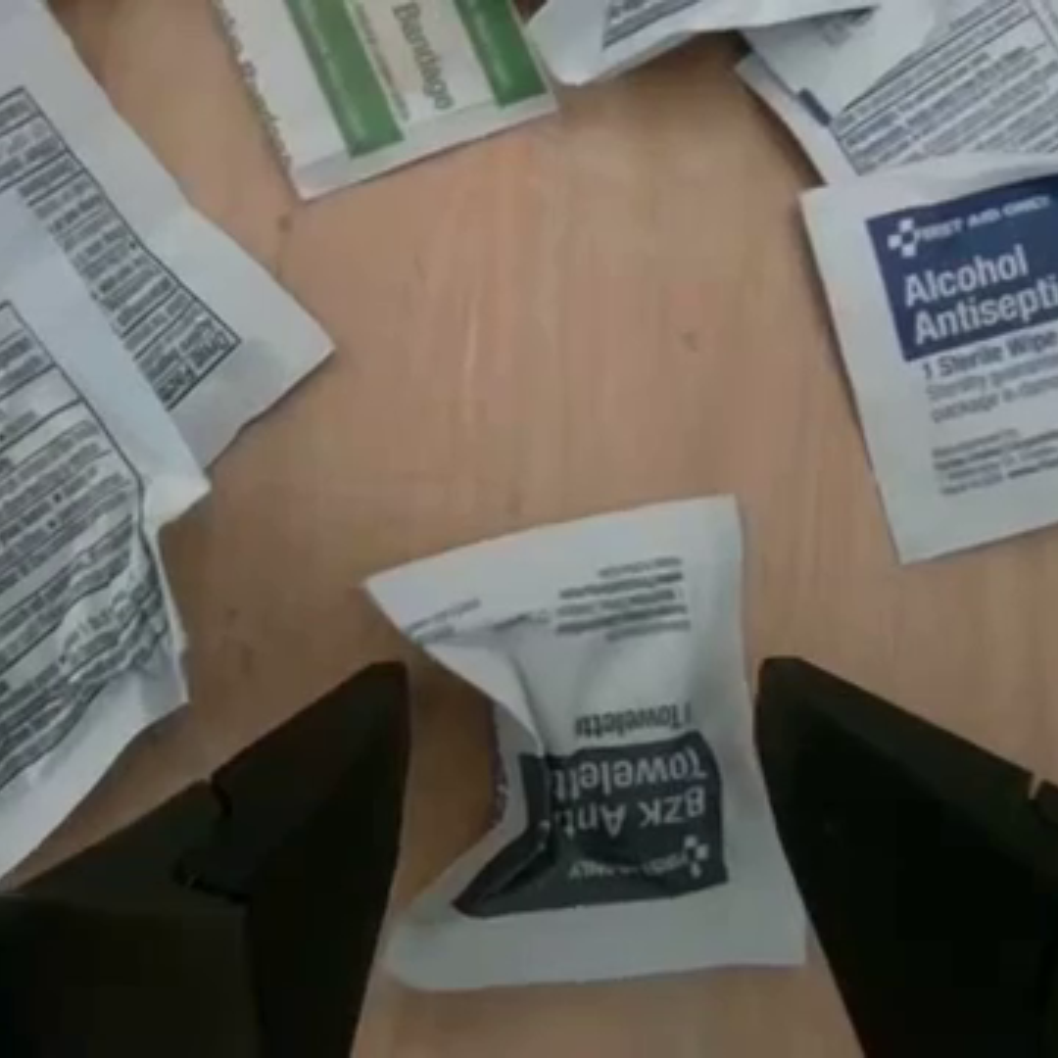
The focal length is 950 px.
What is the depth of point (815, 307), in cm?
12.4
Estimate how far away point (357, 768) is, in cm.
8.0
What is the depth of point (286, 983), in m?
0.07
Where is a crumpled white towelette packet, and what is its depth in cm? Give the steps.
Location: (589, 733)
Edges: (566, 525), (599, 979)
Size in pixels = √((599 − 566)² + (979 − 525)²) = 455 px
Physical size ≈ 5.5 cm
Distance from the camera = focal length × physical size ÷ size in pixels = 950 × 5.5 ÷ 455 = 11.5 cm
